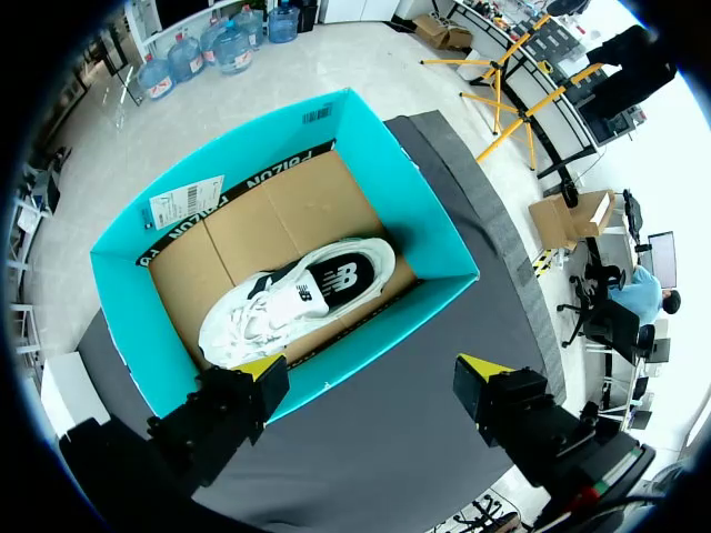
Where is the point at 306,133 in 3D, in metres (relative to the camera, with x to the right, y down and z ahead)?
(-0.092, -0.193, 0.272)

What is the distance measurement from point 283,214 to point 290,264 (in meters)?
0.09

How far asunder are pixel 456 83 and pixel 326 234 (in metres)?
2.21

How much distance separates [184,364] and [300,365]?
189 mm

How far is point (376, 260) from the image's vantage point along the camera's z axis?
0.29 m

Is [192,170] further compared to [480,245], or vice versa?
[480,245]

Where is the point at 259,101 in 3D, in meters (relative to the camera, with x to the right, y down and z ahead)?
(-0.734, -1.117, 1.077)

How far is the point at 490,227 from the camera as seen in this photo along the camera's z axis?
17.67 inches

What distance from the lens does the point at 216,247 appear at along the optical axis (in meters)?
0.30

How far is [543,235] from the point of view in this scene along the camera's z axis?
1.49 metres

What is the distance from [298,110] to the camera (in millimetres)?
216

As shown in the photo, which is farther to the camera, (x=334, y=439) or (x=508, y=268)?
(x=508, y=268)

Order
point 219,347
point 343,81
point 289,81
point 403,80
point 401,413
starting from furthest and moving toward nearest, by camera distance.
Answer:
point 403,80 > point 343,81 > point 289,81 > point 401,413 > point 219,347

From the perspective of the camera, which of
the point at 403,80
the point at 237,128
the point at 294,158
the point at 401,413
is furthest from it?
the point at 403,80

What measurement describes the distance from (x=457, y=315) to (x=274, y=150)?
406 millimetres

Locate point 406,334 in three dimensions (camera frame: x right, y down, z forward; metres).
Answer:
(0.032, 0.058, 0.212)

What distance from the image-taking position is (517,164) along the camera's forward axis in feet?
5.10

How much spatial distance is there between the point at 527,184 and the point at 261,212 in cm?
204.1

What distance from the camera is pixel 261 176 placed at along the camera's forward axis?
1.009ft

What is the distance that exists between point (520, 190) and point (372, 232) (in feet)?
5.80

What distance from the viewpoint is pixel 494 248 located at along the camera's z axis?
1.458 feet

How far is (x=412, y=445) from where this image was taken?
364 mm

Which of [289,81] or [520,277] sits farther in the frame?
[289,81]
